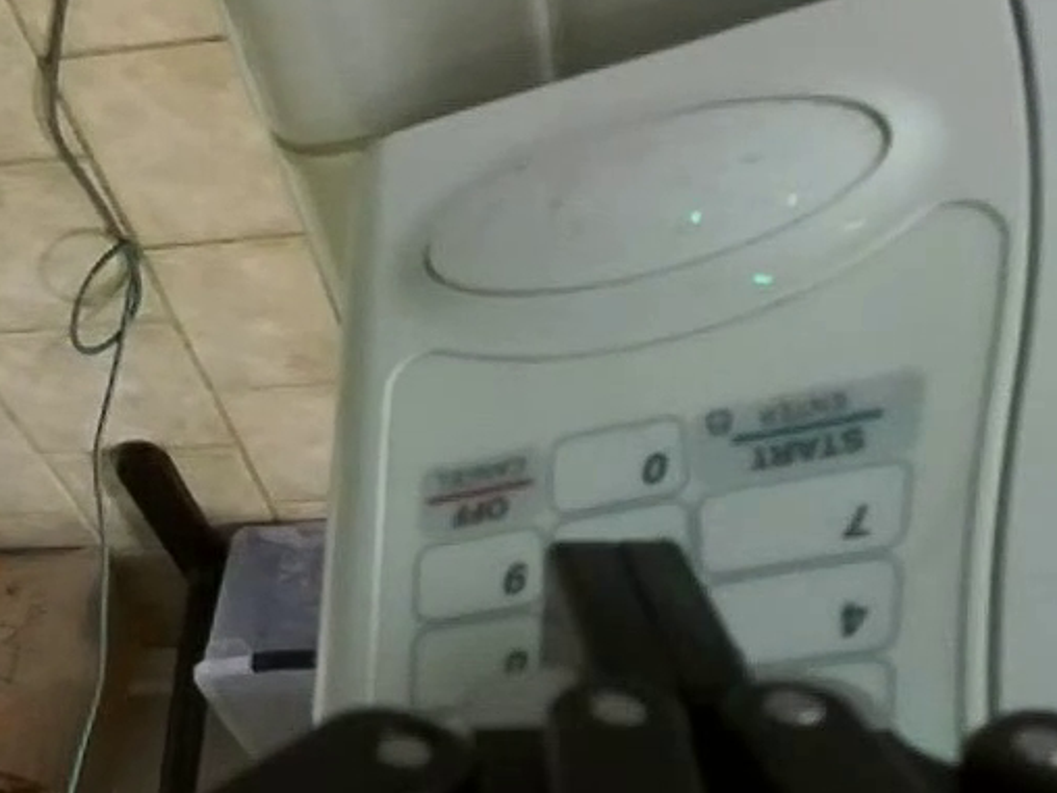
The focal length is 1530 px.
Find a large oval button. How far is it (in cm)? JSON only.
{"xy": [646, 196], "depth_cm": 20.7}
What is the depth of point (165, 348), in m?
2.04
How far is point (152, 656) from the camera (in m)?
2.64
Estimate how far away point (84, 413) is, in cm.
221.0
